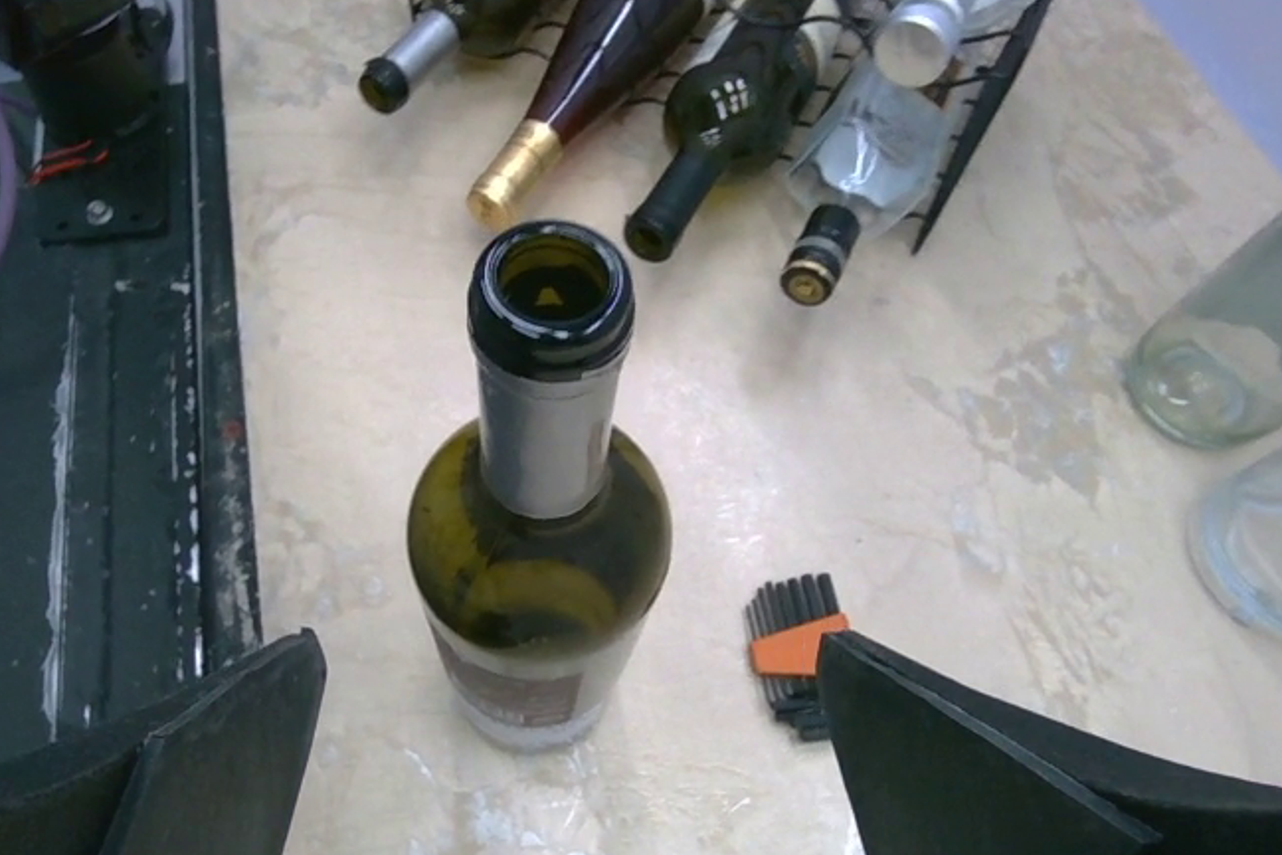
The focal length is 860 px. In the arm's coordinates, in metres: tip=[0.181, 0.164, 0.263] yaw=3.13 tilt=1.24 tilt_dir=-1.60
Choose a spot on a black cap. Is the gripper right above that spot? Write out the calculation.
Black cap: at (827, 240)
Where the gripper would land: (534, 809)
Offset right in the image ~ 0.144 m
Offset up in the image ~ 0.265 m
Image right, in the arm's axes = (cos(yaw), sin(yaw)) = (cos(3.13), sin(3.13)) = (-1.000, 0.012)
Image up, in the arm's axes = (-sin(yaw), cos(yaw)) = (-0.012, -1.000)
Move = offset right * image right + offset up * image up = 0.144 * (-1.000, 0.012) + 0.265 * (-0.012, -1.000) = (-0.147, -0.263) m
Target = tip + move = (0.181, 0.164) + (-0.147, -0.263) = (0.034, -0.099) m
Distance to move = sqrt((-0.147)**2 + (-0.263)**2) = 0.301 m
Lined up (within 0.02 m)? 0.301 >= 0.02, so no
